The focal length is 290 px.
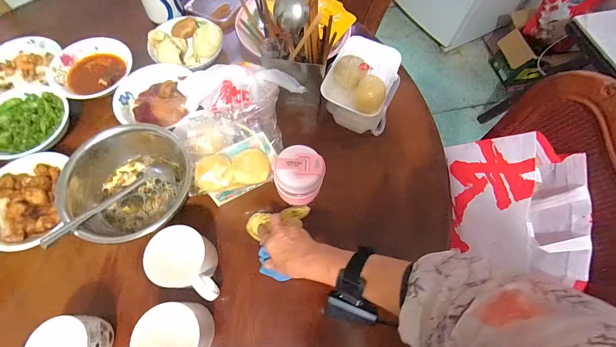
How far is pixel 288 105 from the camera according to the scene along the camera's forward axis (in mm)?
713

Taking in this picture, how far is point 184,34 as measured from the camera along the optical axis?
2.439 ft

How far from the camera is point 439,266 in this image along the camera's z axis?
0.315 metres

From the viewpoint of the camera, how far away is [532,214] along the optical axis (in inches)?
27.85

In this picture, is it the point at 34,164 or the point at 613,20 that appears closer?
the point at 34,164

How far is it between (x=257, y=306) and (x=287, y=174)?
0.789 feet

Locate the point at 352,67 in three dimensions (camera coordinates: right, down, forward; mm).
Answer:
(91, -217, 590)

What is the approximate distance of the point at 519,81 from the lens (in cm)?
196.2

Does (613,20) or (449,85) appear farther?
(449,85)

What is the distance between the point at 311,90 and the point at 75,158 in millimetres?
489

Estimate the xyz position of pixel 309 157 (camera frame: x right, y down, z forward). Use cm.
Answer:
(0.3, -2.7, 47.7)

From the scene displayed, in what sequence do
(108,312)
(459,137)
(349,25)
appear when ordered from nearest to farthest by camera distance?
1. (108,312)
2. (349,25)
3. (459,137)

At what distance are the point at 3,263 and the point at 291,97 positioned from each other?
639mm

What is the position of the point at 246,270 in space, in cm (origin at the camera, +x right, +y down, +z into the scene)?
(-11.1, 17.6, 52.5)

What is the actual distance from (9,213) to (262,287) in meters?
0.495

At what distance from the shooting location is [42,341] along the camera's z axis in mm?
399

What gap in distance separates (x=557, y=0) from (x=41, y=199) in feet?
7.542

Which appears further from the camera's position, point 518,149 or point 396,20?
point 396,20

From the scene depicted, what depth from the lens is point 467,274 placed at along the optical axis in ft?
0.972

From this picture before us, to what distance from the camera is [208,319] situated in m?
0.461

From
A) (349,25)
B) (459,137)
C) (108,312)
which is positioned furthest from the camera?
(459,137)

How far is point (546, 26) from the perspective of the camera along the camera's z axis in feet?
5.437

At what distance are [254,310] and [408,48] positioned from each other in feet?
6.938
